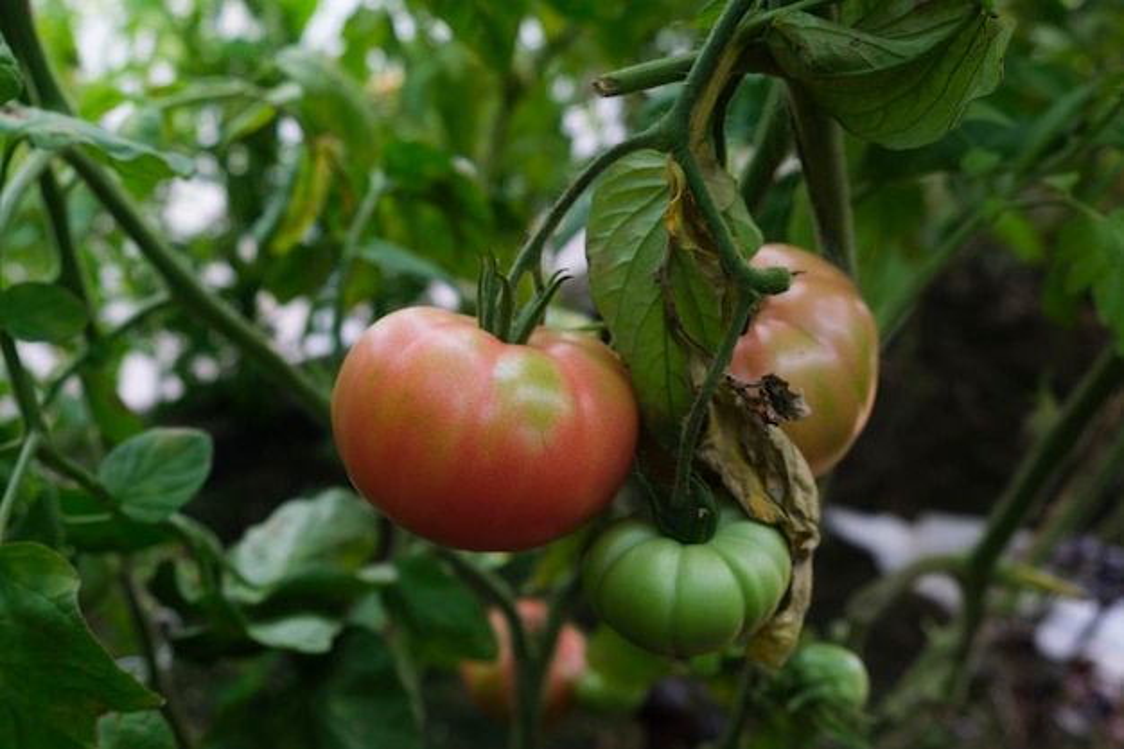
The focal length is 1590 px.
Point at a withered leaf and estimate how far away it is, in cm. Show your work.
Location: (769, 503)
Edge pixels: (726, 381), (794, 647)
Apparent size = sqrt((794 - 726)**2 + (647 - 381)**2) = 275 px
True size ~ 7.8 cm
Depth = focal length * true size / apparent size = 1590 * 7.8 / 275 = 45.1 cm
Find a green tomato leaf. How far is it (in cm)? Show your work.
Location: (647, 288)
Edge pixels: (622, 162), (672, 442)
Apparent size = sqrt((672 - 622)**2 + (442 - 162)**2) = 284 px
True size ~ 7.9 cm
Depth = focal length * true size / apparent size = 1590 * 7.9 / 284 = 44.2 cm
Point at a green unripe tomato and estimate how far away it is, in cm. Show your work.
Location: (686, 584)
Edge pixels: (586, 590), (789, 579)
Apparent size = sqrt((789 - 586)**2 + (590 - 579)**2) = 203 px
True size ~ 5.6 cm
Depth = focal length * true size / apparent size = 1590 * 5.6 / 203 = 43.9 cm
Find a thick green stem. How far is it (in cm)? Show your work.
Location: (198, 291)
Edge pixels: (65, 155), (327, 421)
Apparent size = sqrt((327 - 65)**2 + (421 - 155)**2) = 373 px
True size ~ 14.9 cm
Depth = focal length * true size / apparent size = 1590 * 14.9 / 373 = 63.5 cm
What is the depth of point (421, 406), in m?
0.42
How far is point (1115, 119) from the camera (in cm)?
58.2
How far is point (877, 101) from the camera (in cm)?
41.9
